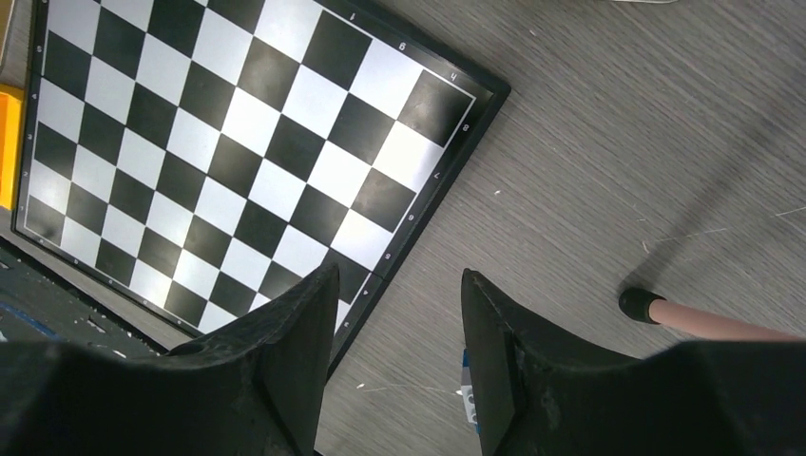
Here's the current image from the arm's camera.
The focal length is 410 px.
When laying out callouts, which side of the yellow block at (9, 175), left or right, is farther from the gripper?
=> left
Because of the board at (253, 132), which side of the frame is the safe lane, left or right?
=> right
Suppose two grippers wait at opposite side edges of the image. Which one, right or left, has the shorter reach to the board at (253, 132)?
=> left
